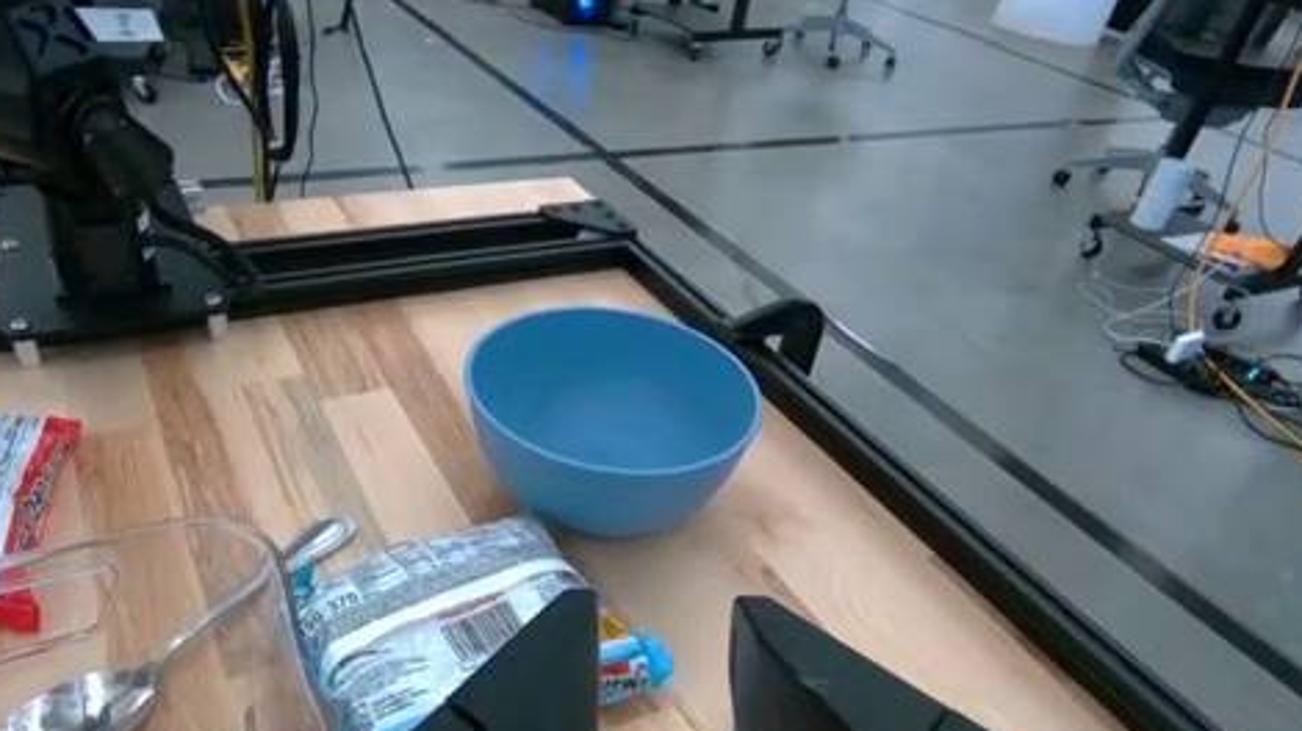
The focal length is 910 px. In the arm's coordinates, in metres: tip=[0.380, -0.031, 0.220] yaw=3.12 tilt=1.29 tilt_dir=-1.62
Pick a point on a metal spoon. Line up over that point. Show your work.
Metal spoon: pixel (95, 707)
Going straight down, the gripper lands: below the picture
Offset right in the picture ≈ -0.175 m
Offset up in the picture ≈ 0.142 m
Picture right, in the arm's axes = (cos(yaw), sin(yaw)) = (cos(3.12), sin(3.12)) = (-1.000, 0.022)
Picture up, in the arm's axes = (-sin(yaw), cos(yaw)) = (-0.022, -1.000)
Move = offset right × picture right + offset up × picture up = -0.175 × (-1.000, 0.022) + 0.142 × (-0.022, -1.000) = (0.172, -0.146) m
Goal = tip + move = (0.380, -0.031) + (0.172, -0.146) = (0.552, -0.177) m
Distance to move = √(0.172² + (-0.146)²) = 0.226 m
Lined up already (within 0.02 m)? 0.226 ≥ 0.02, so no
